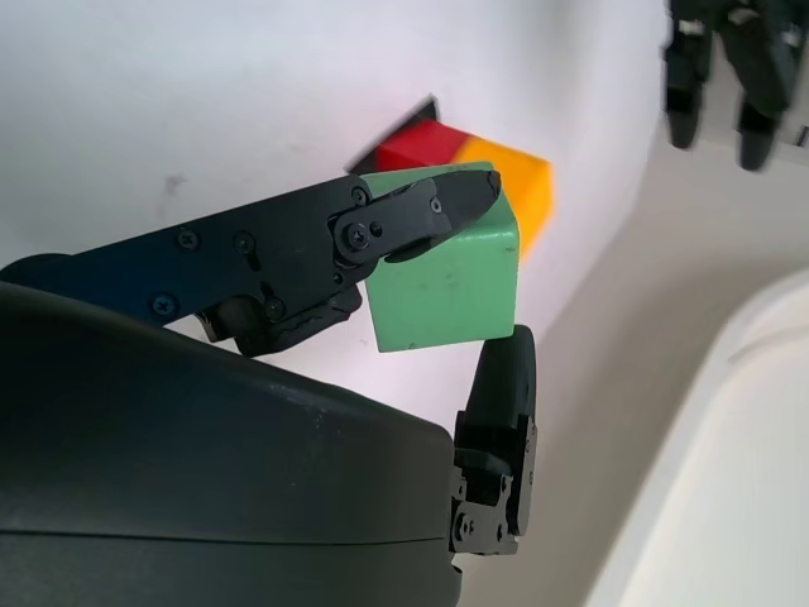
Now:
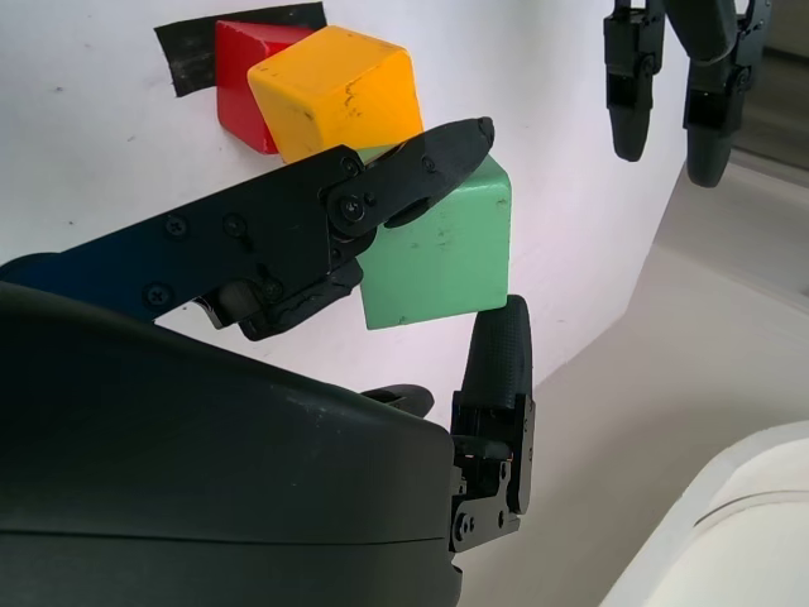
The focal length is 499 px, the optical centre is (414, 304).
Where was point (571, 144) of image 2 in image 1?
[605, 93]
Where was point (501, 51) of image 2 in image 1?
[553, 48]
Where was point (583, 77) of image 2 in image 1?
[612, 35]
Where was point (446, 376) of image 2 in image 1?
[525, 313]
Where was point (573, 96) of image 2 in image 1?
[605, 54]
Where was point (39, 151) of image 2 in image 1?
hidden
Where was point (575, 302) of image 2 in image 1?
[610, 216]
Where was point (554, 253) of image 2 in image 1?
[594, 185]
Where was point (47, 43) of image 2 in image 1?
hidden
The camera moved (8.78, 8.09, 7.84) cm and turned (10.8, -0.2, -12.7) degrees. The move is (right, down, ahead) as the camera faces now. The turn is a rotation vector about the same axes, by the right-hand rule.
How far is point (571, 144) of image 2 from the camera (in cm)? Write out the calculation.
Same point in image 1: (605, 93)
Lens distortion: small
With the camera's turn undone = (605, 93) rotated by (-10.8, 0.2, 12.7) degrees = (627, 240)
Parallax in y = 240 - 144 = 96 px
Pixels from centre = 240 - 304 = -64 px
Depth = (focal length * move down - pixels from centre * move ahead) / parallax = (499 * 8.09 - (-64) * 7.84) / 96 = (4036.91 - (-501.76)) / 96 = 4538.67 / 96 = 47.3 cm
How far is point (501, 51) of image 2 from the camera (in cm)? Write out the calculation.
Same point in image 1: (553, 48)
Lens distortion: small
With the camera's turn undone = (553, 48) rotated by (-10.8, 0.2, 12.7) degrees = (585, 190)
Parallax in y = 190 - 51 = 139 px
Pixels from centre = 190 - 304 = -114 px
Depth = (focal length * move down - pixels from centre * move ahead) / parallax = (499 * 8.09 - (-114) * 7.84) / 139 = (4036.91 - (-893.76)) / 139 = 4930.67 / 139 = 35.5 cm
